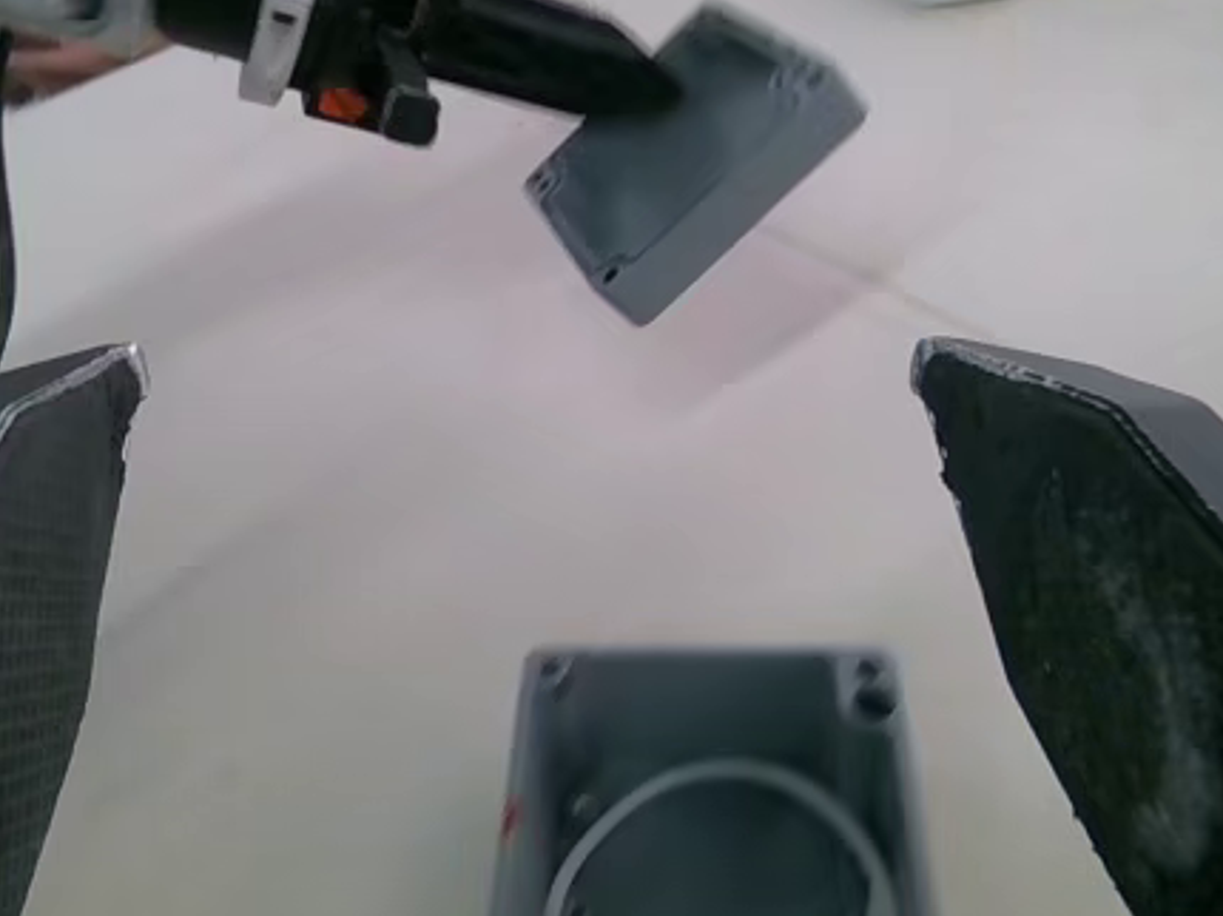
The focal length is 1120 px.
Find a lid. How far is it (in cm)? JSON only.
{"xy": [695, 157], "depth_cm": 30.4}
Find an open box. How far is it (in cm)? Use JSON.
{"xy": [715, 823], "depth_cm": 19.8}
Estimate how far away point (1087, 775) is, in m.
0.08
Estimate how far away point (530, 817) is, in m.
0.20
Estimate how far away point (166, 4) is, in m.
0.27
